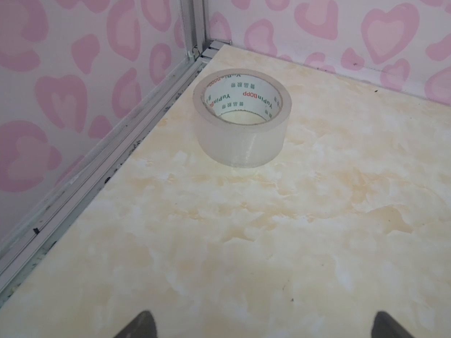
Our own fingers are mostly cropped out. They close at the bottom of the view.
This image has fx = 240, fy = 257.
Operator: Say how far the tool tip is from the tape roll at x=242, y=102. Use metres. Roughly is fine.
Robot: roughly 0.25 metres
